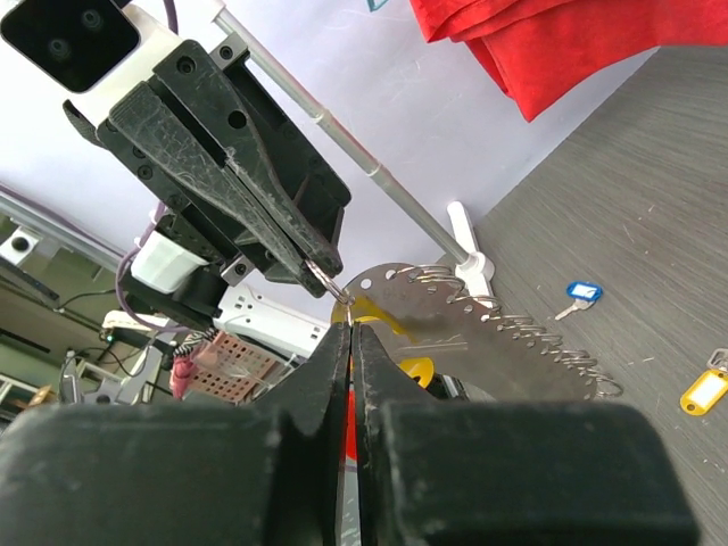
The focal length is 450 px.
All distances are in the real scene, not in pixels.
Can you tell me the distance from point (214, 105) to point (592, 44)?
52.5 cm

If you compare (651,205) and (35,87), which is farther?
(35,87)

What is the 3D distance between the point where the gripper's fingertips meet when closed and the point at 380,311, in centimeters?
4.6

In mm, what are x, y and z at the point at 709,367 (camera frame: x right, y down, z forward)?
(329, 84, 414)

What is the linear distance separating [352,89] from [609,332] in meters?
0.52

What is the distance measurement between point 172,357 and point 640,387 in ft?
3.14

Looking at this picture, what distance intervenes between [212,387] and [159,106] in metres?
1.02

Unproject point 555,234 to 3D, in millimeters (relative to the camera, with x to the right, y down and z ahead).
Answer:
(289, -63, 650)

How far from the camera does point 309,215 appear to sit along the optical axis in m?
0.22

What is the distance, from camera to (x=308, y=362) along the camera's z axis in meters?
0.10

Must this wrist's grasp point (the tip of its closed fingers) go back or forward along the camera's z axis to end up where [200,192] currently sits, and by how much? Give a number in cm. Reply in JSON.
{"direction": "forward", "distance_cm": 3.0}

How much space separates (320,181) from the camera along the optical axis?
0.723 feet

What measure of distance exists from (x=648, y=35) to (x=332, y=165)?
468mm

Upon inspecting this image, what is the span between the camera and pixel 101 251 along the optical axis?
765mm

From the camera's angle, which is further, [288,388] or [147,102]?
[147,102]

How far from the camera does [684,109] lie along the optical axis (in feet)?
1.95

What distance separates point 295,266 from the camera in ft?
0.53

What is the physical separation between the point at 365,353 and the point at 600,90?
0.80 metres

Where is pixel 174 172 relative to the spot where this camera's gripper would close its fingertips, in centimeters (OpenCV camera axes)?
(-7.3, -6.1, 3.2)

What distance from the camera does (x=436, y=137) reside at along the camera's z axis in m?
0.78

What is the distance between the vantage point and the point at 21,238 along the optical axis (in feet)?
2.35

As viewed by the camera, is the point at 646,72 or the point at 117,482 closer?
the point at 117,482

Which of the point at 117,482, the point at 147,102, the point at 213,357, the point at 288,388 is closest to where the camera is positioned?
the point at 117,482

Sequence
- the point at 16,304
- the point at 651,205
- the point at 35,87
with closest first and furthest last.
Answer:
the point at 651,205 < the point at 35,87 < the point at 16,304

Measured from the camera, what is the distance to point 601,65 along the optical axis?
54.5cm

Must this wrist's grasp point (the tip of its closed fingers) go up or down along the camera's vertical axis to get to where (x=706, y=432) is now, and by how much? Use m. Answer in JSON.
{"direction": "down", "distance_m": 0.118}

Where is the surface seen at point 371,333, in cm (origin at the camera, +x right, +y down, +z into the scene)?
(0.4, 1.6, 12.8)
